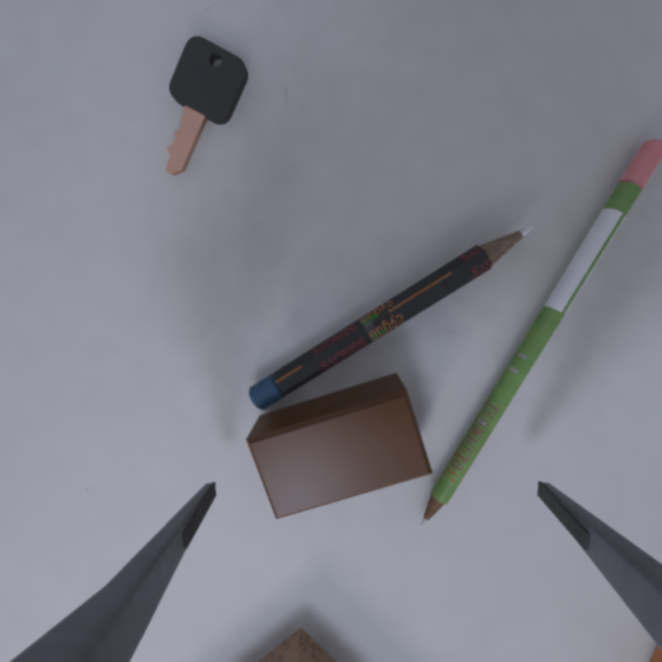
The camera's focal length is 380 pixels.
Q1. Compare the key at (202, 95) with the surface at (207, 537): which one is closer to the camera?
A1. the key at (202, 95)

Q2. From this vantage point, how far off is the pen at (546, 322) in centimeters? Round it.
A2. about 12 cm

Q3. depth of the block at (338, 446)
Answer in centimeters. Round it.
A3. about 11 cm

